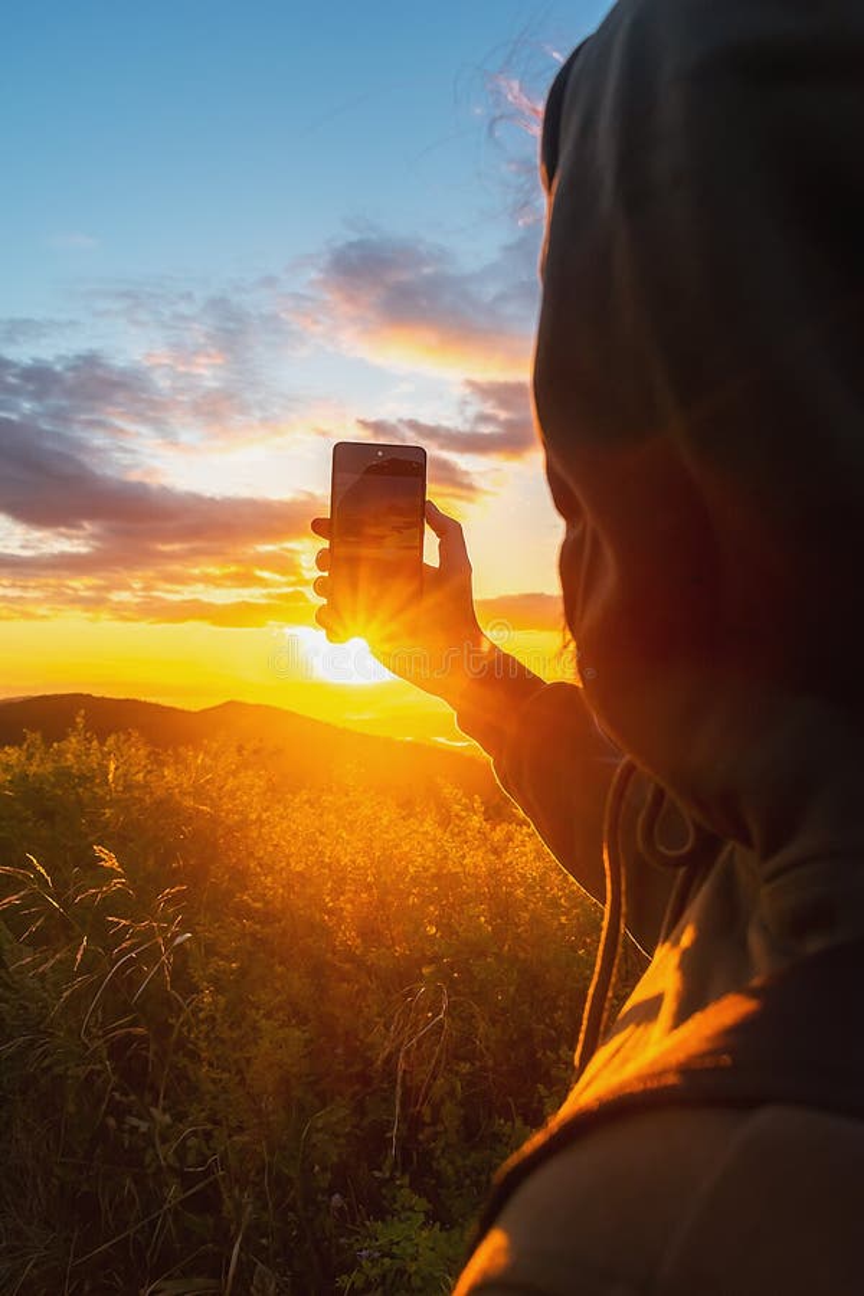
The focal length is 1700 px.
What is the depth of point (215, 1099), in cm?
149.1
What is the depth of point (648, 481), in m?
0.707
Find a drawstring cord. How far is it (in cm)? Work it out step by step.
Pixel: (619, 894)
Opposite edges: (579, 1076), (637, 768)
Apparent size = sqrt((637 - 579)^2 + (1076 - 768)^2) = 313 px
Real size ≈ 15.3 cm
Distance = focal length * real size / apparent size = 1700 * 15.3 / 313 = 83.1 cm
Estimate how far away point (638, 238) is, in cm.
70.1
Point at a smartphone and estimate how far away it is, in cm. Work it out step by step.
Pixel: (376, 533)
Opposite edges: (370, 638), (380, 445)
Apparent size = sqrt((380 - 370)^2 + (638 - 445)^2) = 193 px
Real size ≈ 15.4 cm
Distance = focal length * real size / apparent size = 1700 * 15.4 / 193 = 135.6 cm
